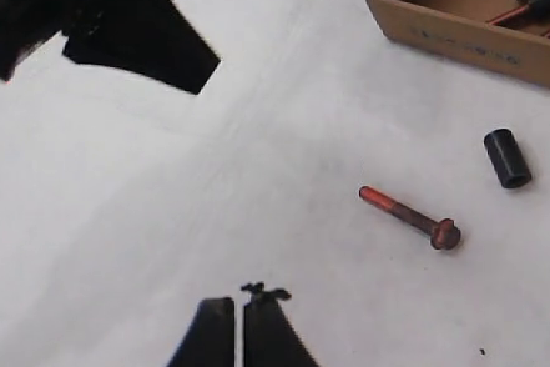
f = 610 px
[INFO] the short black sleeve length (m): 0.039
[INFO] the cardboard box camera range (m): 0.404
